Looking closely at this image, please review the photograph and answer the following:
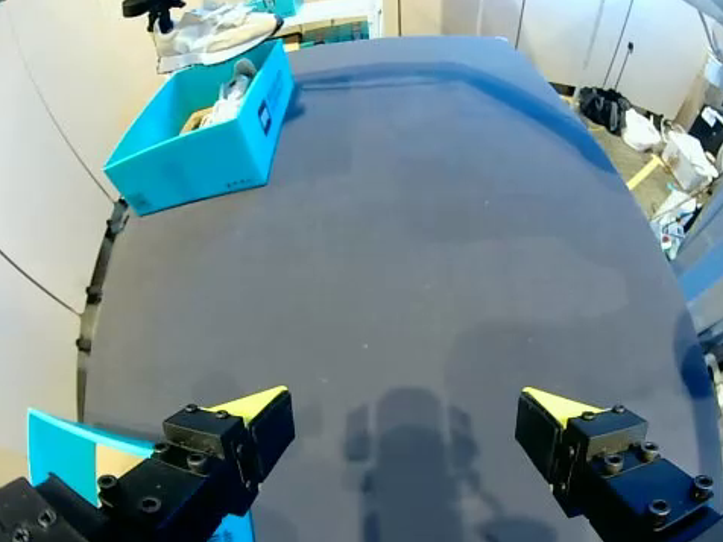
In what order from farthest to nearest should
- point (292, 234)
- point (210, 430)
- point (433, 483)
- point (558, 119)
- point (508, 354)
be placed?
point (558, 119) → point (292, 234) → point (508, 354) → point (433, 483) → point (210, 430)

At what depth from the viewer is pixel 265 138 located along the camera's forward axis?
508mm

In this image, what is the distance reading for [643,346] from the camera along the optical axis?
289mm

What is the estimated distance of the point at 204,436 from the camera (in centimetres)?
6.6

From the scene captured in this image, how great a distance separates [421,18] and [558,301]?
217.7 cm

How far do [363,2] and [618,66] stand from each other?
74.27 inches

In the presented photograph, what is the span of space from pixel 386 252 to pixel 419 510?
0.31 meters

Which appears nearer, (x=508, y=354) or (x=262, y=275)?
(x=508, y=354)

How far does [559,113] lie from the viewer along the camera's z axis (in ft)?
1.78

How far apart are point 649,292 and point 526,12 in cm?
211.1

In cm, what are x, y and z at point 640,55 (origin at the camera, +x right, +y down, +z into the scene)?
(196.0, -163.5, 125.7)

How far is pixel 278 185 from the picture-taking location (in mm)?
505

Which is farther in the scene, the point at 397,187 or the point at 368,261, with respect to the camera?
the point at 397,187

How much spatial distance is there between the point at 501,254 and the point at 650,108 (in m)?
2.83

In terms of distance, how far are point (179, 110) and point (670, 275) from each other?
1.09 meters

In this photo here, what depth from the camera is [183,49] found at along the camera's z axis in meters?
0.42

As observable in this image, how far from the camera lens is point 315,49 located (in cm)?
82.9

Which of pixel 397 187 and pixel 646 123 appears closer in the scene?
pixel 397 187

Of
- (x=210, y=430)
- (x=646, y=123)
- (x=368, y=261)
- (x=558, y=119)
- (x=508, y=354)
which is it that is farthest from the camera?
(x=646, y=123)

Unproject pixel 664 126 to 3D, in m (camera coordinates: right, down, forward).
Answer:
(2.430, -1.231, 1.538)

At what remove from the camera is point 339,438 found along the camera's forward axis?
0.31 metres

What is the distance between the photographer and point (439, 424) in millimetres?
299

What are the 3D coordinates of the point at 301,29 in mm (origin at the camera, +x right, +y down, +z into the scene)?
(-465, -1597, 1679)
